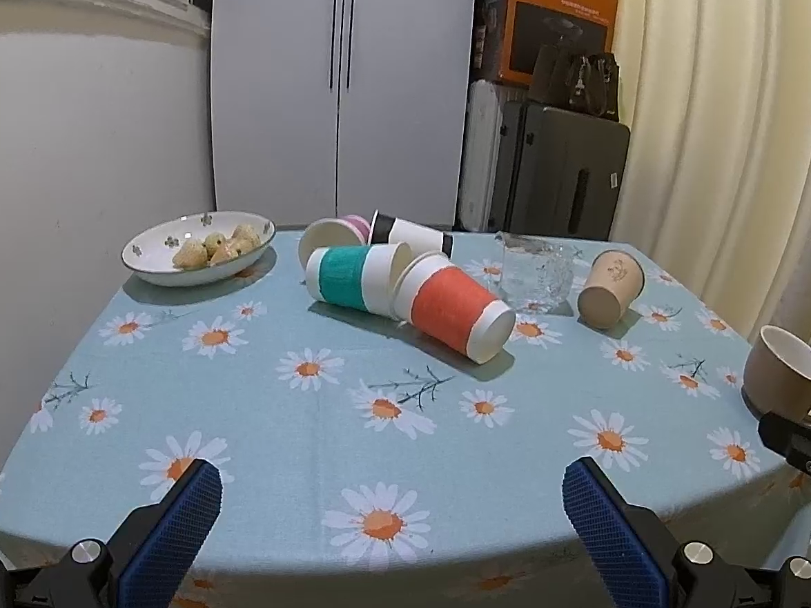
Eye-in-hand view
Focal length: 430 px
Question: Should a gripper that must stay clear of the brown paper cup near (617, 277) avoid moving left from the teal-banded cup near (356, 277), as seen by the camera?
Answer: no

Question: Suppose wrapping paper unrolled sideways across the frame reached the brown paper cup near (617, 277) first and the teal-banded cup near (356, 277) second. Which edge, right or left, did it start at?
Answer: right

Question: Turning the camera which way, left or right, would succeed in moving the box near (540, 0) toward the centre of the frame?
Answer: right

